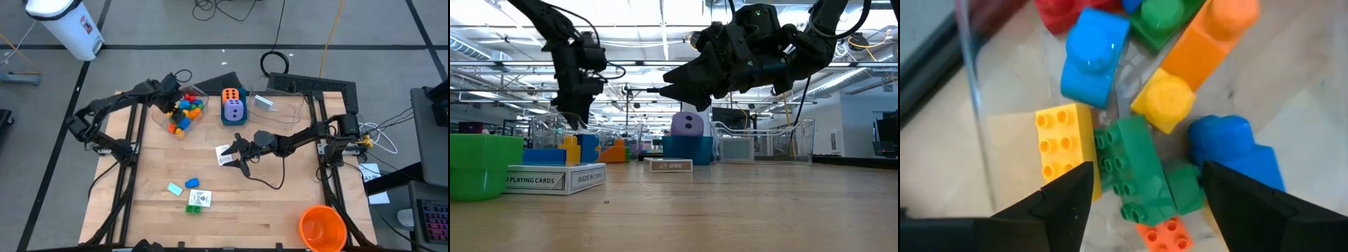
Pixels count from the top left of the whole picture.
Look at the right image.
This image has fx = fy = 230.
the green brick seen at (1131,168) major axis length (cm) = 7.0
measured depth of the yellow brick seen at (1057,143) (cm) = 14.4
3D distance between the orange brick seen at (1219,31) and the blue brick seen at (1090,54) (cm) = 7.7
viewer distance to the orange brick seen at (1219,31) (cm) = 13.4
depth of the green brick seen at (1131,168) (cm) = 13.9
